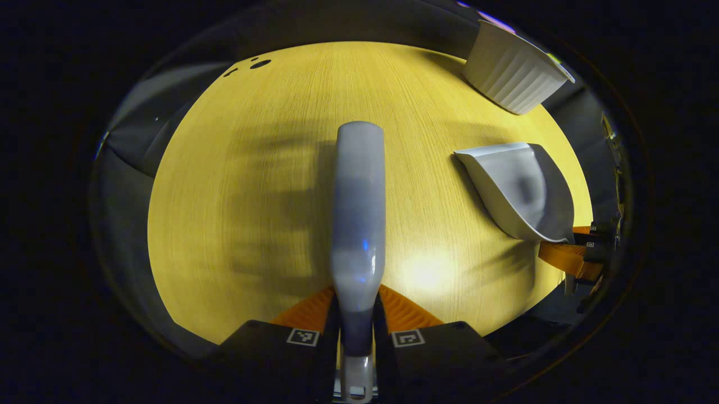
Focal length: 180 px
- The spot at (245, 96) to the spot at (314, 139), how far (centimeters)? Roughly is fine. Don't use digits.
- Nineteen centimetres
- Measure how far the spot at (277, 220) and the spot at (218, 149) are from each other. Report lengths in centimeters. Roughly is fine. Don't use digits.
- Fifteen centimetres
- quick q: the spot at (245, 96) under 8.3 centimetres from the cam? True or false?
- False
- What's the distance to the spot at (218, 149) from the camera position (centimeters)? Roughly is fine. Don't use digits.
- Seventeen centimetres
